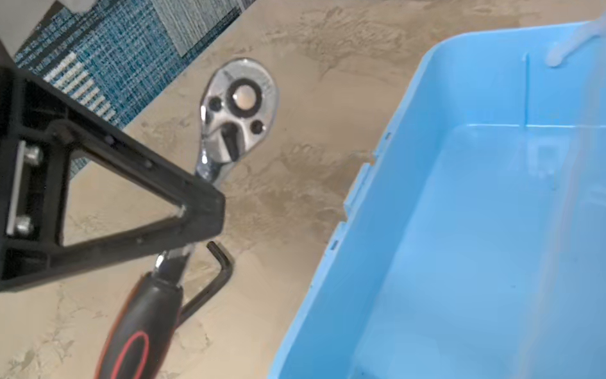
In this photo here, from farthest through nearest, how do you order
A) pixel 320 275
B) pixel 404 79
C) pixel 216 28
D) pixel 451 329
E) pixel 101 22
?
pixel 216 28, pixel 101 22, pixel 404 79, pixel 451 329, pixel 320 275

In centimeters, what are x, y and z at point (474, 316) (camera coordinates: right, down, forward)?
(9.7, 7.1, 27.0)

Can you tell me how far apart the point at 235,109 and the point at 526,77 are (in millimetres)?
233

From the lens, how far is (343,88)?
471 mm

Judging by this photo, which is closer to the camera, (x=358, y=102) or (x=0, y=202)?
(x=0, y=202)

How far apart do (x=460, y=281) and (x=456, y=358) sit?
4.9cm

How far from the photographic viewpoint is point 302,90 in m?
0.50

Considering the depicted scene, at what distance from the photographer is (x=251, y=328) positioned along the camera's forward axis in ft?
1.02

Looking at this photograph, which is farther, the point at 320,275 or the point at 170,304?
the point at 320,275

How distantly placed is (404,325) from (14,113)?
0.24m

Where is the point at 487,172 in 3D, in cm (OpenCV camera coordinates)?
(12.5, -0.9, 33.8)

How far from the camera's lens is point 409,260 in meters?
0.31

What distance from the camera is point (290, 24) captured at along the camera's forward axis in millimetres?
615

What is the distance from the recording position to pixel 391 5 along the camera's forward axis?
54.3 cm

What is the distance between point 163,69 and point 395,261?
542 millimetres

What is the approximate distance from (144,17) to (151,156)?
0.59 meters

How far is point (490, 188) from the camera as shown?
1.074 feet

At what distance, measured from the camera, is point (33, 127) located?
12.9 centimetres

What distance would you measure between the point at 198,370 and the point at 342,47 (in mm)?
370

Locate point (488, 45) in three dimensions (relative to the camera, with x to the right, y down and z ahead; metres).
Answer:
(0.116, -0.085, 0.322)

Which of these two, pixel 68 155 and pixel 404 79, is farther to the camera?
pixel 404 79

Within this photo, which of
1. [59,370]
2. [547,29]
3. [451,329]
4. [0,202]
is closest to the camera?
[0,202]

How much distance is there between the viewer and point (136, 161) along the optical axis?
0.15 m
